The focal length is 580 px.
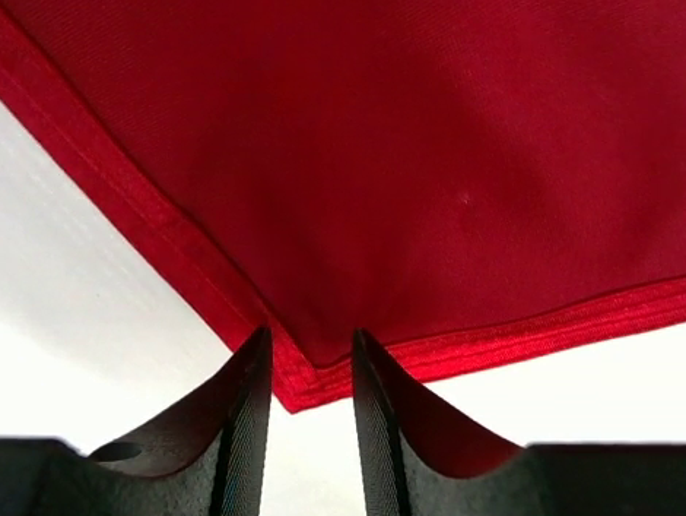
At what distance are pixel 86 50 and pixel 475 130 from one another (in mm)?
77

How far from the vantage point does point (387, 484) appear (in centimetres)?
10.0

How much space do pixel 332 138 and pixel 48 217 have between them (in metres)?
0.070

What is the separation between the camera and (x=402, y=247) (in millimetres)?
133

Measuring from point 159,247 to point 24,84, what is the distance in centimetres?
4.4

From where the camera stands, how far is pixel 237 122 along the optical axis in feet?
0.376

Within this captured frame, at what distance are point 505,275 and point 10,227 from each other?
0.120 metres

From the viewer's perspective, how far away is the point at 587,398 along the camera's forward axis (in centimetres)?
17.5

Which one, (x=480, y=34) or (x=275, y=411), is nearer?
(x=480, y=34)

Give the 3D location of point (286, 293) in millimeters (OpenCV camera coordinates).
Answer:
(-14, 9, 143)

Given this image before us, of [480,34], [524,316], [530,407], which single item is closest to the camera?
[480,34]

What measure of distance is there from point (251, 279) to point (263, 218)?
0.019 metres

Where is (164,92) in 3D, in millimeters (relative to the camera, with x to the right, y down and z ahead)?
(-35, -32, 111)

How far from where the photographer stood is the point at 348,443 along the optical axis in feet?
0.638

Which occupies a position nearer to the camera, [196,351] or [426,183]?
[426,183]

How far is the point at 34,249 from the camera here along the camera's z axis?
139mm

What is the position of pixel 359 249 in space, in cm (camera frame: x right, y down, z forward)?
(0.4, -0.2, 13.4)

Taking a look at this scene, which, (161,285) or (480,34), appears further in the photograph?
(161,285)

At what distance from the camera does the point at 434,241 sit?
0.133m

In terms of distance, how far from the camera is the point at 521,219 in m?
0.131

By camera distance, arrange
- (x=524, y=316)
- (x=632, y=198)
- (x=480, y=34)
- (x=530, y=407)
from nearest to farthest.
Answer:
(x=480, y=34)
(x=632, y=198)
(x=524, y=316)
(x=530, y=407)

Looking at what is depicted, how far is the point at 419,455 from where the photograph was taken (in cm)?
7.2

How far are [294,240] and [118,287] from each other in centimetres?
5.0
